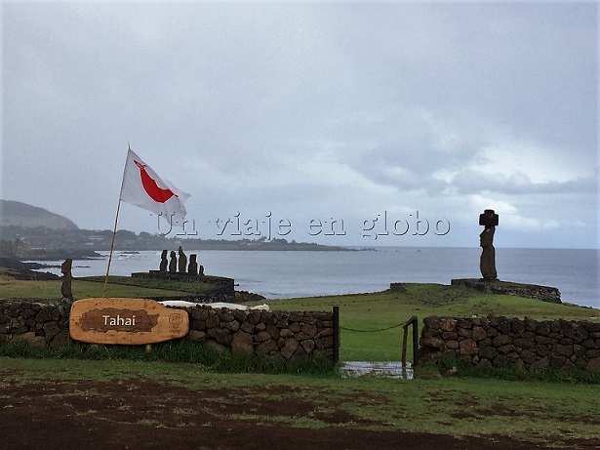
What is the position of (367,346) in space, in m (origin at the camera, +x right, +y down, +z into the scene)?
(1.67, 2.99, 16.19)

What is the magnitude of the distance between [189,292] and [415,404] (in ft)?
110

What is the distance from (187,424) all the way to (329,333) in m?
5.55

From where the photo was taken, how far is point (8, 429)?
763 cm

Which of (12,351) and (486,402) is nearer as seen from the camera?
(486,402)

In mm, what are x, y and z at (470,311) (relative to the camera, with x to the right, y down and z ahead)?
(6249, 3178, 23953)

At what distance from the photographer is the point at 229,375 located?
12086mm

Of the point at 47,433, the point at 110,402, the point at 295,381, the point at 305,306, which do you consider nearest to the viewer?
the point at 47,433

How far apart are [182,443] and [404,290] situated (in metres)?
28.0

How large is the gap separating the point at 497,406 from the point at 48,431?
6.45 meters

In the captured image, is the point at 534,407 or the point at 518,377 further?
the point at 518,377

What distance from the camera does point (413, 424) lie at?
28.3 ft

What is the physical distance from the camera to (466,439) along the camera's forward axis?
7852mm

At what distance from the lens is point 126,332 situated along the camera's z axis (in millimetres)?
13578

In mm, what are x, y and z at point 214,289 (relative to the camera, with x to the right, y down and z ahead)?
(-6080, 4560, 46344)

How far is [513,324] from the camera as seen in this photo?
13562 millimetres

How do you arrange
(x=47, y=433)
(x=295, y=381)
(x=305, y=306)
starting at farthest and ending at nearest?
1. (x=305, y=306)
2. (x=295, y=381)
3. (x=47, y=433)

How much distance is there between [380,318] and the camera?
21531 millimetres

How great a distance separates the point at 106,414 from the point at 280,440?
2.55 meters

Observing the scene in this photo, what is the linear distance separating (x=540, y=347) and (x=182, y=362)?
7301 millimetres

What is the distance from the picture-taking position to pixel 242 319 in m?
13.5

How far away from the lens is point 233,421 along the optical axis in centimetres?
842

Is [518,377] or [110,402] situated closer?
[110,402]
